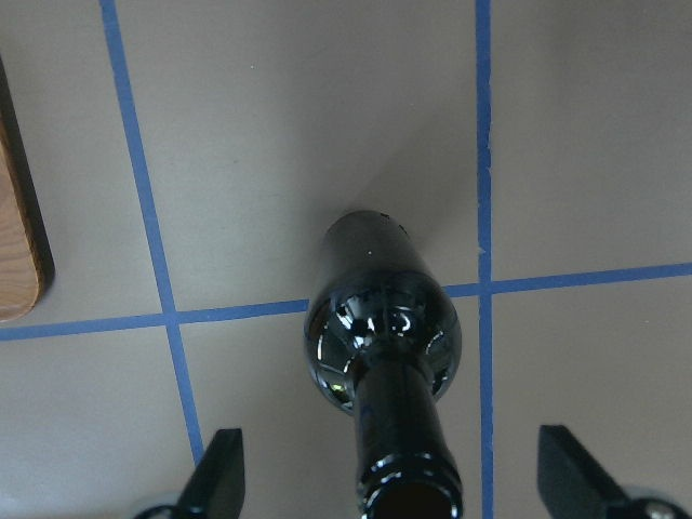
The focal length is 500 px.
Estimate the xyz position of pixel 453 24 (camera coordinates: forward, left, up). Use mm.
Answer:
(329, -69, 156)

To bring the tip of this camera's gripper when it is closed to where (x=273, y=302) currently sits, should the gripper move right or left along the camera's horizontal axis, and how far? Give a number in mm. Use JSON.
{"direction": "left", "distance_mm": 70}

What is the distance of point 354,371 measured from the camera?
198mm

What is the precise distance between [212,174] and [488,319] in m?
0.23

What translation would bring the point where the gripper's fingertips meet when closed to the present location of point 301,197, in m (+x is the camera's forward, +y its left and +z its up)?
(0.199, 0.047, 0.103)

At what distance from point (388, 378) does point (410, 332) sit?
1.27 inches

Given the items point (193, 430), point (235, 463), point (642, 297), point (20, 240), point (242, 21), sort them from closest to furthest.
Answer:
point (235, 463) < point (242, 21) < point (20, 240) < point (642, 297) < point (193, 430)

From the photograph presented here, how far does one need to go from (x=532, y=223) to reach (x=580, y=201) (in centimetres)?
3.7

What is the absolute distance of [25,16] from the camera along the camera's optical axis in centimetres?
32.3

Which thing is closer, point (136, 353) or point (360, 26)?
point (360, 26)

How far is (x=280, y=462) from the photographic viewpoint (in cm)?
42.4

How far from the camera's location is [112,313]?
1.255 ft

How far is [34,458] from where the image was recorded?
1.375 ft

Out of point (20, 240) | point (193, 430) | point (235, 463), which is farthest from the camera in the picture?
point (193, 430)

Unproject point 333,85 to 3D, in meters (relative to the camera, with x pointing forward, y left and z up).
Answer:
(0.339, 0.010, 0.119)

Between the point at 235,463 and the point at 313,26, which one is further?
the point at 313,26

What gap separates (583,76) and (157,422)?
1.357 feet

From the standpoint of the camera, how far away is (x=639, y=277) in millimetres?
382

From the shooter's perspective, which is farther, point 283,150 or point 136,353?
point 136,353

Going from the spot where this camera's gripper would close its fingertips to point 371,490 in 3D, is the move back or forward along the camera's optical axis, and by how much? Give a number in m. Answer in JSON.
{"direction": "back", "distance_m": 0.026}

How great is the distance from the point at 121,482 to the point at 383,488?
0.38 m

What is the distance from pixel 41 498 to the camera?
1.414ft

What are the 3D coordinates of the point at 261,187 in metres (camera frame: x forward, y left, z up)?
(0.357, 0.062, 0.053)

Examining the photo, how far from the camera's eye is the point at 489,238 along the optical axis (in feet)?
1.22

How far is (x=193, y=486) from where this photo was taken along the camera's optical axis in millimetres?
116

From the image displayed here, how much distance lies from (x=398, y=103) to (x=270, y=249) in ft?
0.45

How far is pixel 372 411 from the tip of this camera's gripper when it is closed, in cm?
1.0
